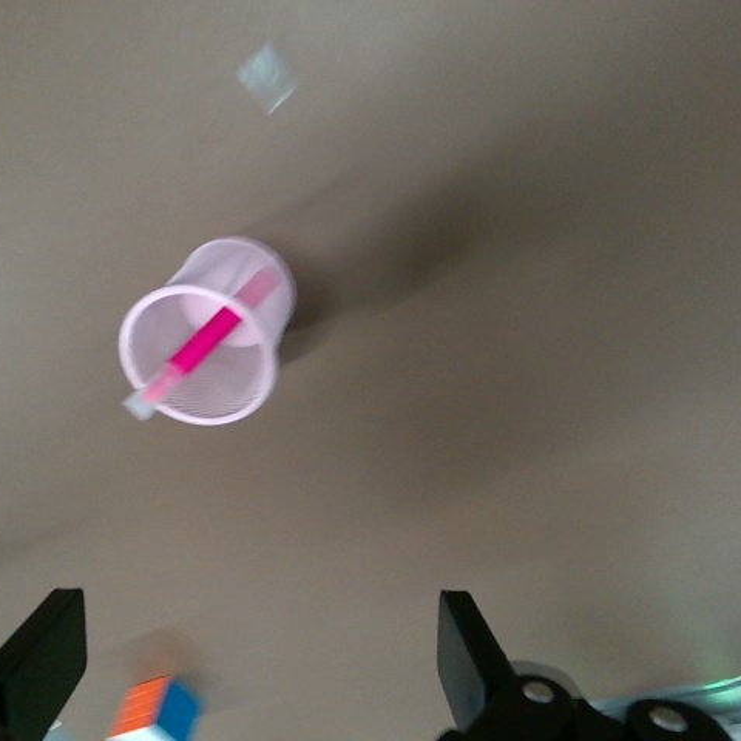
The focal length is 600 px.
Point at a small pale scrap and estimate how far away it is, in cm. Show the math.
Location: (264, 76)
Endpoints: (250, 57), (286, 99)
Size in the image = sqrt((286 - 250)**2 + (99 - 57)**2) = 55 px
Real size ~ 3.0 cm
Distance from the camera = focal length * real size / size in the image = 600 * 3.0 / 55 = 32.7 cm
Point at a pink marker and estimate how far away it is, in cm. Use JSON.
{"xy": [145, 402], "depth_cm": 35.0}
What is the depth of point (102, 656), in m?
0.679
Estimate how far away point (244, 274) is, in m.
0.359
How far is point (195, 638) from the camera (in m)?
0.640
